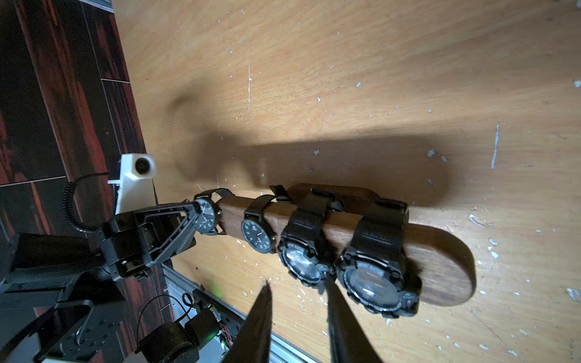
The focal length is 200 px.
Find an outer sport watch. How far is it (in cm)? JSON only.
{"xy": [376, 280], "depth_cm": 12.8}
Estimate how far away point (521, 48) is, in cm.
13.8
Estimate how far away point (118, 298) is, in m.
0.272
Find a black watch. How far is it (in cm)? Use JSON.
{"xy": [259, 233], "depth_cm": 20.0}
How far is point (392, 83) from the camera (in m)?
0.187
